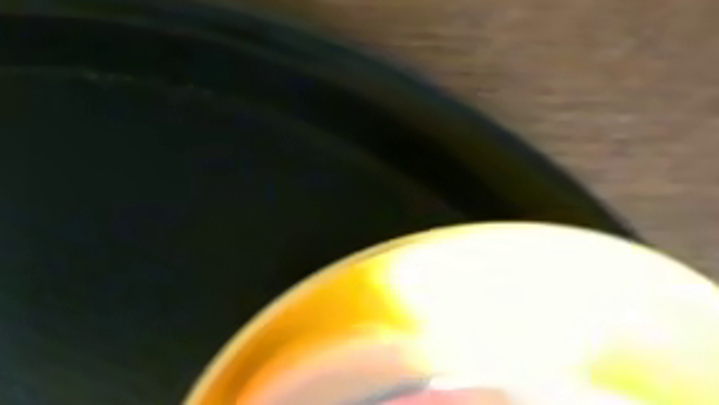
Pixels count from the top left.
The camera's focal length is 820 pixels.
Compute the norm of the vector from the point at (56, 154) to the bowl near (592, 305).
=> around 0.110 m
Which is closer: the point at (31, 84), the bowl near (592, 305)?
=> the bowl near (592, 305)
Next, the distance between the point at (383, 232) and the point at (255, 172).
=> around 0.032 m
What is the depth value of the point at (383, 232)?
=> around 0.188 m
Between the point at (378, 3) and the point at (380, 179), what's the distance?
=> around 0.040 m
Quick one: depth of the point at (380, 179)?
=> around 0.185 m
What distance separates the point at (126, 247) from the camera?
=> around 0.176 m
